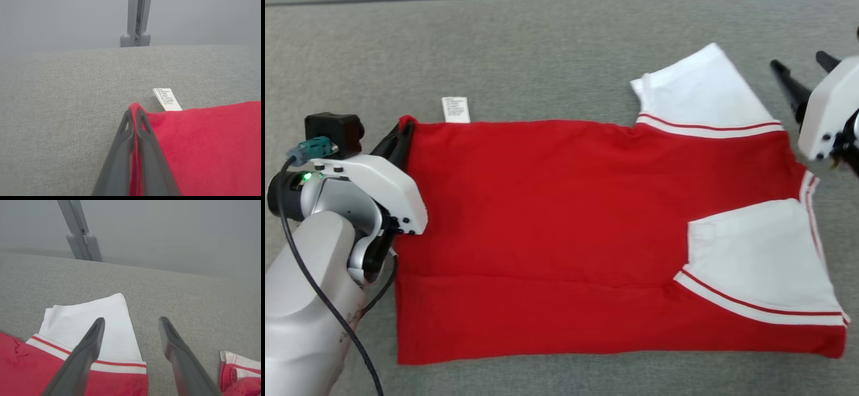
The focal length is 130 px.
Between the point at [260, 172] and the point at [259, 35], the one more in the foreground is the point at [260, 172].
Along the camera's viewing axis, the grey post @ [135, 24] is 0.48 m out.
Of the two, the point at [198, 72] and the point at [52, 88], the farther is the point at [198, 72].
